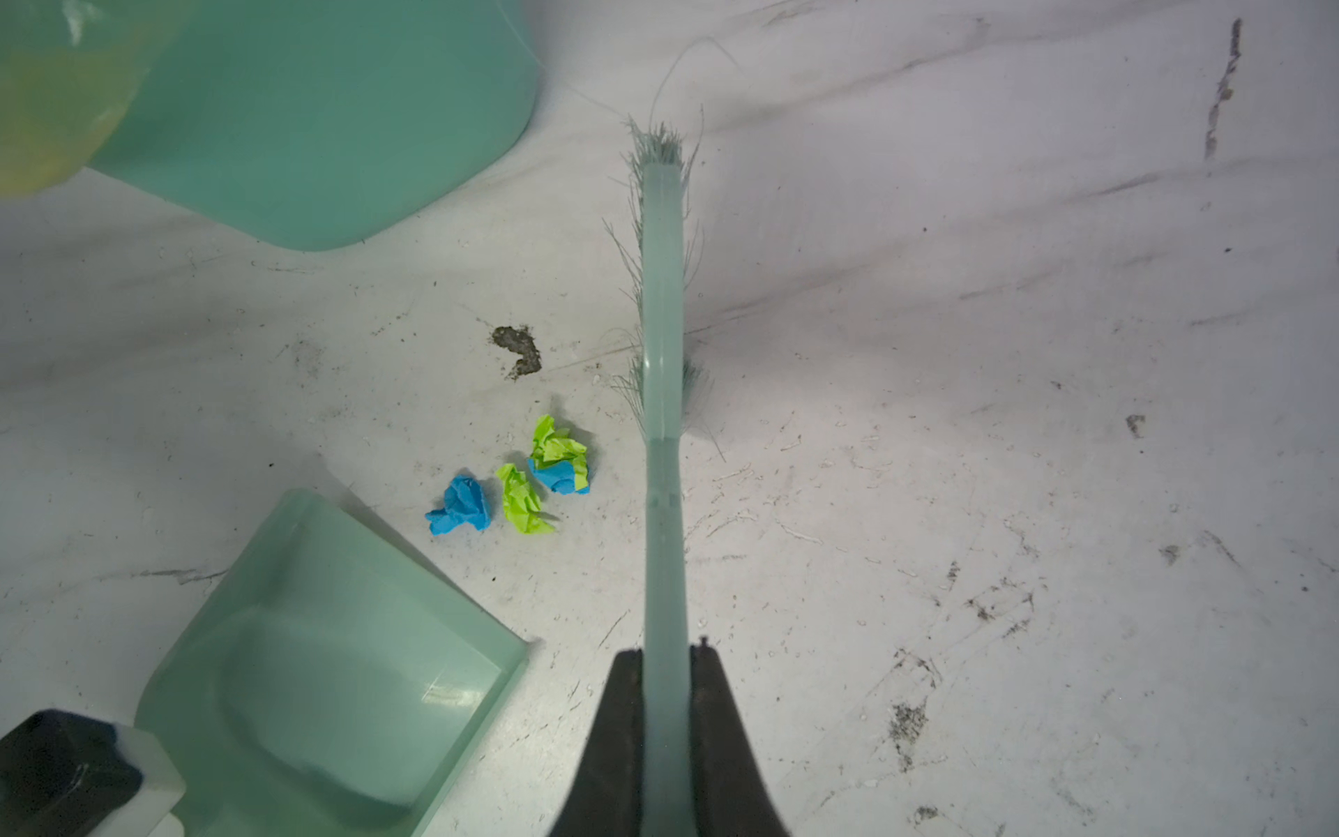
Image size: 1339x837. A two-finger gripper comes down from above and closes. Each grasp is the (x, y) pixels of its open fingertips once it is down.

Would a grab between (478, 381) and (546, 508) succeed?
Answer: No

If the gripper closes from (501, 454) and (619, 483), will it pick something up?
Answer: Yes

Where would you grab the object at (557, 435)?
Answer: [[513, 423], [612, 497]]

